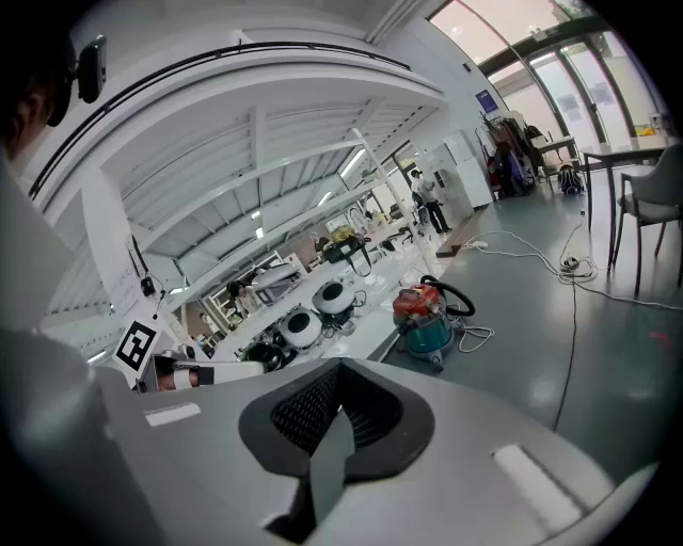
Q1. Distance of the surface at column 475, row 280 from the lens? (Unit: feet) Roughly is fine. Digits only.
A1. 4

Q2. Distance of the surface at column 439, row 186 from the lens? (Unit: feet) Roughly is fine. Digits only.
A2. 11

Q3. Distance of the surface at column 442, row 182 from the lens? (Unit: feet) Roughly is fine. Digits only.
A3. 10

Q4. Distance of the surface at column 397, row 160 from the lens? (Unit: feet) Roughly is fine. Digits only.
A4. 14

Q5. Distance of the surface at column 296, row 173 from the lens? (Unit: feet) Roughly is fine. Digits only.
A5. 4

Q6. Distance of the surface at column 281, row 290 from the lens? (Unit: feet) Roughly is fine. Digits only.
A6. 4

Q7. Give me the direct distance from the surface at column 439, row 186 to the surface at column 397, row 160. (Unit: feet) Roughly is fine. Digits only.
A7. 6

Q8. In this image, is the surface at column 323, row 292 over 3 feet away from the camera? Reply YES or NO.
A8. YES

